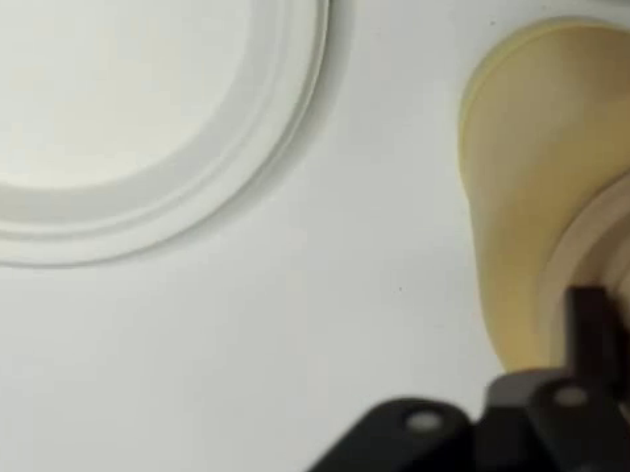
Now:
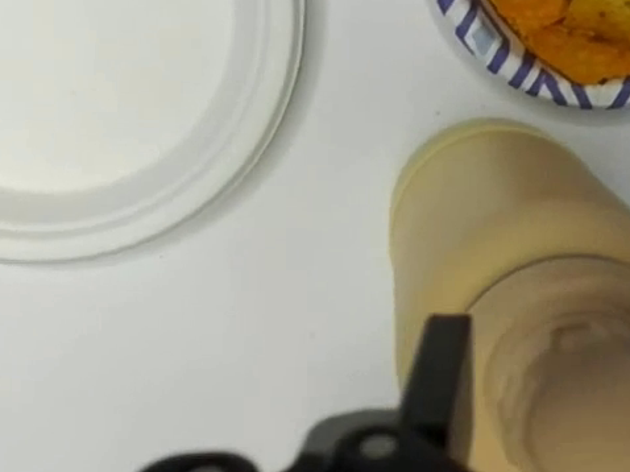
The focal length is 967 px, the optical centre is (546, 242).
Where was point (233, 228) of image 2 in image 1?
[294, 191]
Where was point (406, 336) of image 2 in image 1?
[500, 288]
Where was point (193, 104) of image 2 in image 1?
[222, 63]
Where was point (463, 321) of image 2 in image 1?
moved
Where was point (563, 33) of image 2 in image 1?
out of view
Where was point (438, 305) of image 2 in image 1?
[531, 246]
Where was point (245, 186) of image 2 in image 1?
[297, 143]
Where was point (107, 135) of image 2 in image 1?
[139, 113]
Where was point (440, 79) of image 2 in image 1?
out of view
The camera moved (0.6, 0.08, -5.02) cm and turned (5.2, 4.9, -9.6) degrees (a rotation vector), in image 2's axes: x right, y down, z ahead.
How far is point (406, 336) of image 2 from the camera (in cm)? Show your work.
Match in image 1: (500, 288)
Lens distortion: small
Corrected for the turn = (500, 288) rotated by (-5.2, -4.9, 9.6) degrees = (402, 361)
Disparity in y = 361 − 336 = 25 px
Pixels from centre = 361 − 242 = 119 px
Depth = (focal length × move down − pixels from centre × move ahead) / disparity = (967 × 0.08 − 119 × (-5.02)) / 25 = (77.36 − (-597.38)) / 25 = 674.74 / 25 = 27.0 cm
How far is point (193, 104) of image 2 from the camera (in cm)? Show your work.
Match in image 1: (222, 63)
Lens distortion: small
Corrected for the turn = (222, 63) rotated by (-5.2, -4.9, 9.6) degrees = (161, 89)
Disparity in x = 161 − 193 = -32 px
Pixels from centre = 161 − 546 = -385 px
Depth = (focal length × move right − pixels from centre × move ahead) / disparity = (967 × 0.6 − (-385) × (-5.02)) / (-32) = (580.2 − 1932.7) / (-32) = -1352.5 / (-32) = 42.3 cm
